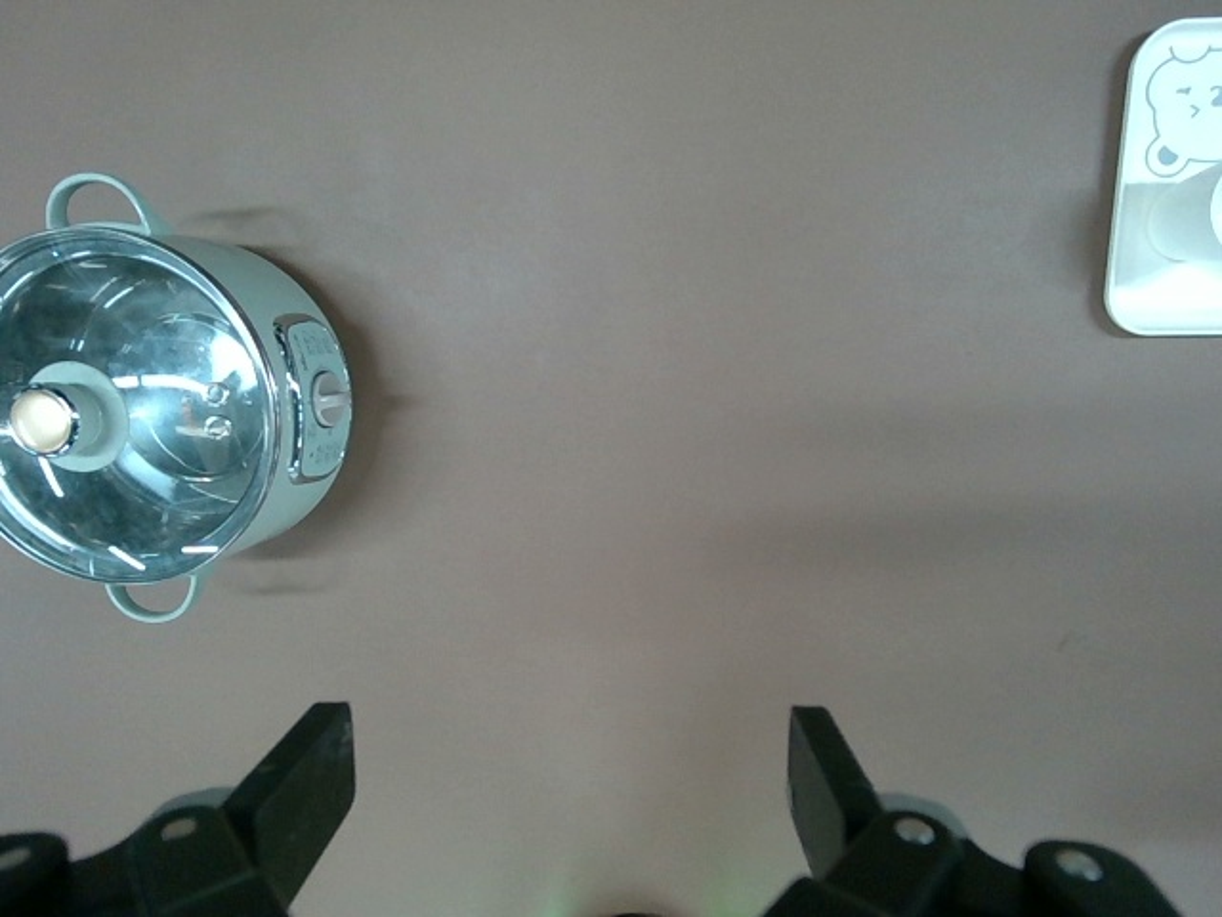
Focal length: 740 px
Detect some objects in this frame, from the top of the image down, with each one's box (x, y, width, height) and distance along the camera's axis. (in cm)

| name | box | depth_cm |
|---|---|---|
| white bear tray | [1106, 19, 116, 315] | 55.6 |
| white electric cooking pot | [0, 174, 351, 447] | 56.7 |

